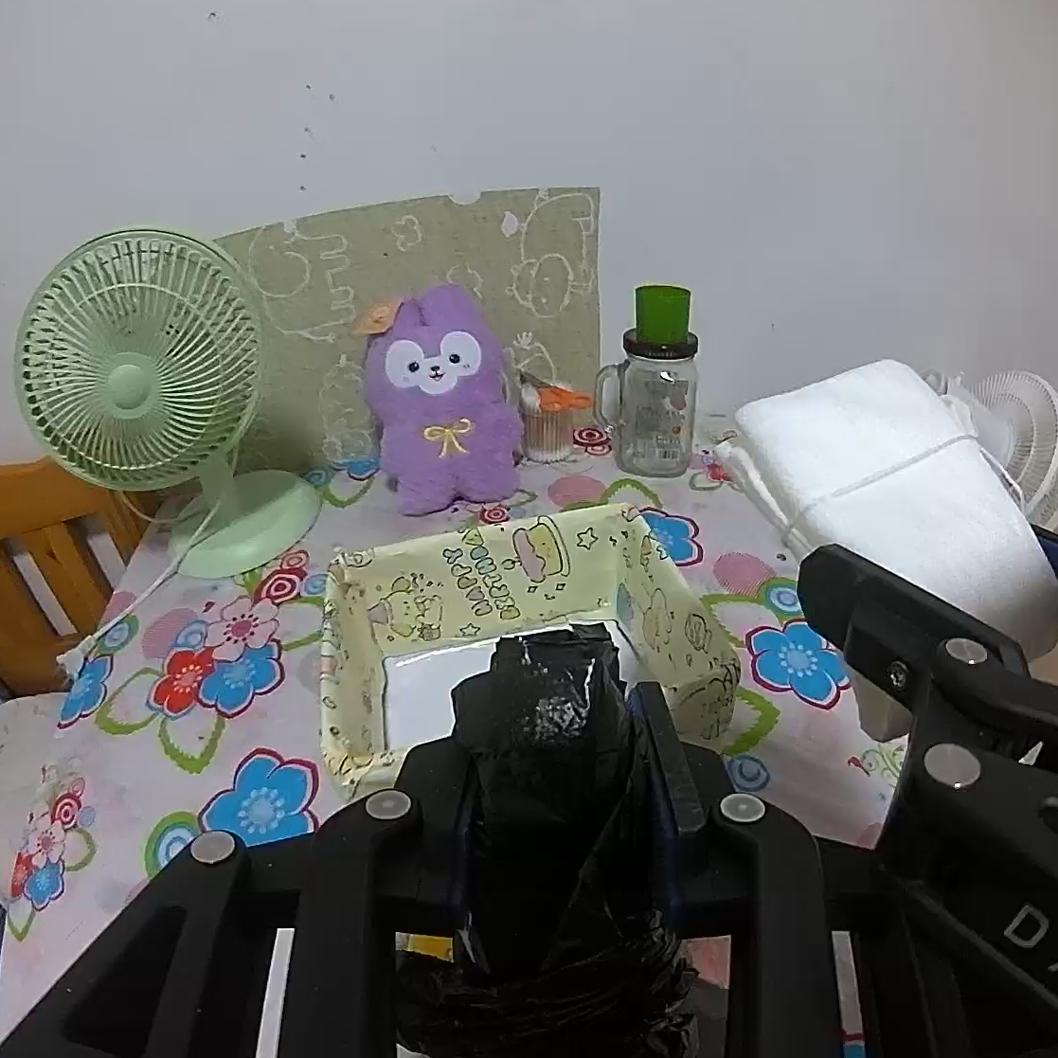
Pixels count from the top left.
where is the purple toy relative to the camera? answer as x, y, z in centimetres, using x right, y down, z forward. [-10.8, -12.8, 51.3]
